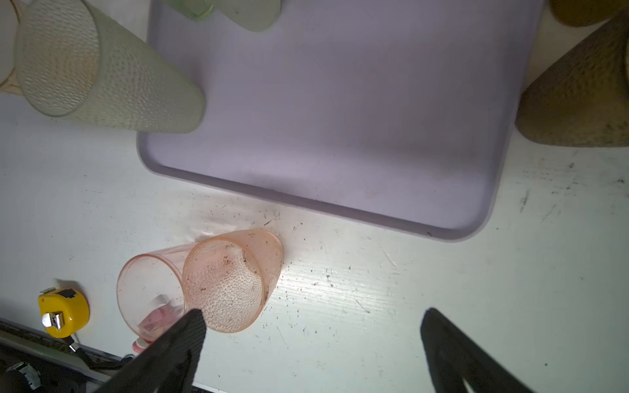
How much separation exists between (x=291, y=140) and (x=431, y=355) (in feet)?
0.646

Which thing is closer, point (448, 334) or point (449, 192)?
point (448, 334)

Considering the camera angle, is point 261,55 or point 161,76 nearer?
point 161,76

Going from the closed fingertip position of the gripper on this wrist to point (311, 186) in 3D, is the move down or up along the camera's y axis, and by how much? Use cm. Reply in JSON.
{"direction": "up", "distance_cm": 5.7}

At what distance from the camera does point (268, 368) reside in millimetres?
261

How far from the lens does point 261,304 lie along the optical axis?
16.9 cm

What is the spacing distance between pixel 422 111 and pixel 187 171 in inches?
10.35

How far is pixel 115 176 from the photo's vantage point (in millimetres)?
288

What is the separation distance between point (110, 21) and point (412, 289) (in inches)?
12.65

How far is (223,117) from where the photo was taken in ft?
0.814

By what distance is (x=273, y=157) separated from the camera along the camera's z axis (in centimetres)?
23.9

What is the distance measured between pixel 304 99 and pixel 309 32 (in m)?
0.062

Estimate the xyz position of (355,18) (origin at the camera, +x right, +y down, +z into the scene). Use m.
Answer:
(0.040, -0.157, 0.213)

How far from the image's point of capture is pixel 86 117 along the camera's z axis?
6.20 inches

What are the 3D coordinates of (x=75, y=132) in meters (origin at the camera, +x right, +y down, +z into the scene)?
(-0.323, -0.076, 0.298)

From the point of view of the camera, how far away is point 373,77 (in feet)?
0.700

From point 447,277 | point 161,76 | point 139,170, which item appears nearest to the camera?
point 161,76

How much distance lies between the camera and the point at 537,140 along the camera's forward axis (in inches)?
7.18

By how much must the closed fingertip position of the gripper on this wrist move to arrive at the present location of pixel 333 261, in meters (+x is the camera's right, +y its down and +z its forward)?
(0.022, 0.018, 0.142)

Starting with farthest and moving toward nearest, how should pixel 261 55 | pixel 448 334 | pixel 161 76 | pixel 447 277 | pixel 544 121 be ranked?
pixel 261 55
pixel 447 277
pixel 161 76
pixel 544 121
pixel 448 334

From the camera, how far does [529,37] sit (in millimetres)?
182

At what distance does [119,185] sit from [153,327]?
183 mm

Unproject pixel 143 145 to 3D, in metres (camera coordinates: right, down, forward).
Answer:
(-0.207, -0.054, 0.268)

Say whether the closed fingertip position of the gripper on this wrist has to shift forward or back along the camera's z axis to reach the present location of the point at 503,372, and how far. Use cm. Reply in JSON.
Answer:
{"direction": "back", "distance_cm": 3.2}

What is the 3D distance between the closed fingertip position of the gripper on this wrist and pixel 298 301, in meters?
0.167

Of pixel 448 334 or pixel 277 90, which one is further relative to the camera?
pixel 277 90
